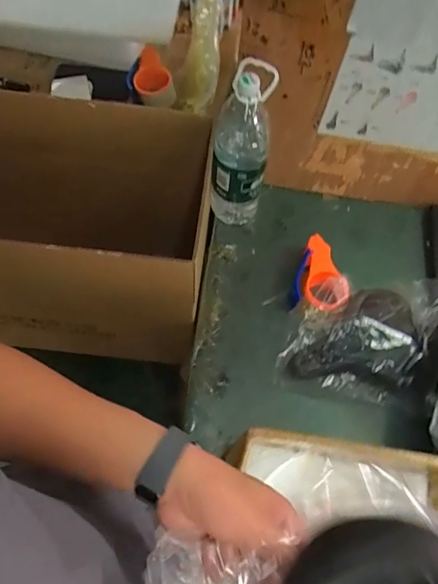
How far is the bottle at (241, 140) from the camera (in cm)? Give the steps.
Opposite edges: (253, 58), (228, 225)
Actual size ≈ 31.1 cm
Apparent size = √((253 − 228)² + (225 − 58)²) = 169 px
Focal length ≈ 440 px
Distance = focal length × actual size ÷ apparent size = 440 × 31.1 ÷ 169 = 81.0 cm
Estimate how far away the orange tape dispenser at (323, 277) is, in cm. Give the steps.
Opposite edges: (318, 233), (318, 310)
Actual size ≈ 14.2 cm
Apparent size = 310 − 233 = 77 px
Distance = focal length × actual size ÷ apparent size = 440 × 14.2 ÷ 77 = 81.1 cm
